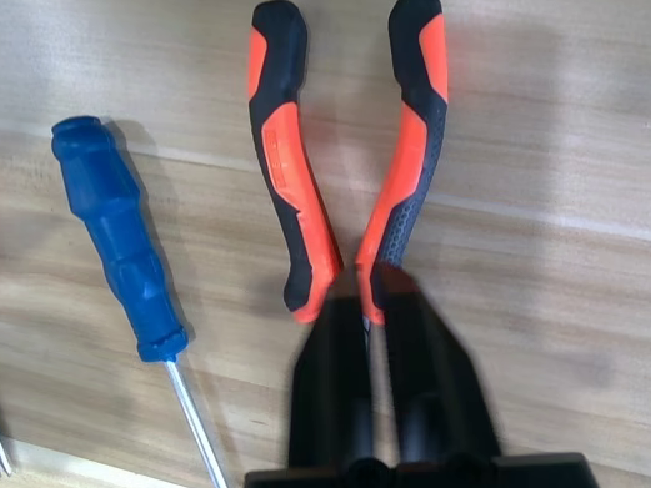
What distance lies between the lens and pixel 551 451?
6.20 inches

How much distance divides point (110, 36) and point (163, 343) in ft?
0.34

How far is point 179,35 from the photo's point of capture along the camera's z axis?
157mm

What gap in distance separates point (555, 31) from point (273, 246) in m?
0.10

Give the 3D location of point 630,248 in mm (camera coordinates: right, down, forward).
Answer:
(88, 1, 138)

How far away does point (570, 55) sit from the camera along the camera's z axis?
0.430ft

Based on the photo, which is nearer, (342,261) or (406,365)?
(406,365)

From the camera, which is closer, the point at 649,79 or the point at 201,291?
the point at 649,79

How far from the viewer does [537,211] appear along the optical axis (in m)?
0.14

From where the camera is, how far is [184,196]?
0.554ft

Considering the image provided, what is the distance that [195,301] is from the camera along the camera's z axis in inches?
6.94

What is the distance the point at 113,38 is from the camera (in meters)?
0.16

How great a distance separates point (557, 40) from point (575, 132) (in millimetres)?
25

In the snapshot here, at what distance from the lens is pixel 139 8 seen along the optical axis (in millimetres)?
159

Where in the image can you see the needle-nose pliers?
[409,159]

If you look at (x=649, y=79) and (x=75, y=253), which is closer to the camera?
(x=649, y=79)

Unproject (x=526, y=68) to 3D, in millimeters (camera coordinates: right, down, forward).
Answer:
(56, -49, 134)

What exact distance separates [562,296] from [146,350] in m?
0.14
